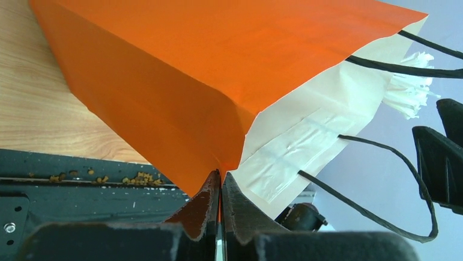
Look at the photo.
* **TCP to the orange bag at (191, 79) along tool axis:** 1.4 cm
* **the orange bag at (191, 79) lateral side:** left
